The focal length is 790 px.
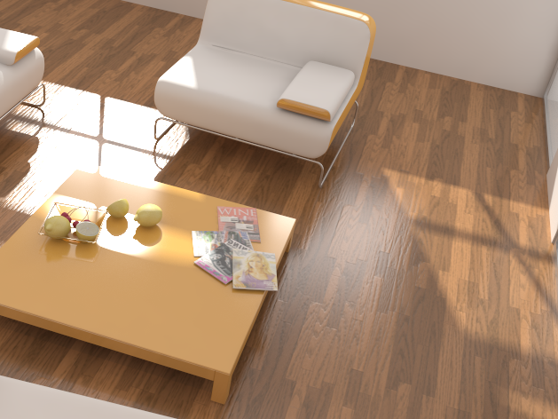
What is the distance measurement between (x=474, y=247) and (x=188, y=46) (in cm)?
244

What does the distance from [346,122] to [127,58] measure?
1430mm

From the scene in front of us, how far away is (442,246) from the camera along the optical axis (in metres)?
3.68

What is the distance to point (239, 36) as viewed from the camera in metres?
4.28

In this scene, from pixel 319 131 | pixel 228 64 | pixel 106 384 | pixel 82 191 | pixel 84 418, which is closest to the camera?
pixel 84 418

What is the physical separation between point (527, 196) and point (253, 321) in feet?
6.58

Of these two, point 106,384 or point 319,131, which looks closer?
point 106,384

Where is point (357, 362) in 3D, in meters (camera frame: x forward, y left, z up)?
(2.94, -0.29, -0.57)

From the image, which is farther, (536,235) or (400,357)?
(536,235)

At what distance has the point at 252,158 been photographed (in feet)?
13.4

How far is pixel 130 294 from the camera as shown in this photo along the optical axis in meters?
2.82

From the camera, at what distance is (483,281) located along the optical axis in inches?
138

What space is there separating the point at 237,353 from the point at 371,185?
64.4 inches

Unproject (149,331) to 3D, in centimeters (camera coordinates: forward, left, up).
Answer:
(268, 45, -42)

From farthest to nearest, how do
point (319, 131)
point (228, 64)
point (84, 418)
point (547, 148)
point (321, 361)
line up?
point (547, 148) → point (228, 64) → point (319, 131) → point (321, 361) → point (84, 418)

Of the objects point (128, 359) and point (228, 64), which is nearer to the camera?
point (128, 359)

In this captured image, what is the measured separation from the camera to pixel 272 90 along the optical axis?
13.0 ft

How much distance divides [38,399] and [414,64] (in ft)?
13.1

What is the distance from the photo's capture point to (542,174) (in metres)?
4.44

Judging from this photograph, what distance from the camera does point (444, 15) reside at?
5.23 meters

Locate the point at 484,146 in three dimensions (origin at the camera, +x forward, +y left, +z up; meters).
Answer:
(4.61, -1.18, 0.36)

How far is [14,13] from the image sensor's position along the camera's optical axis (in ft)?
17.1

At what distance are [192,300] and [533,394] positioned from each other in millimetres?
1312
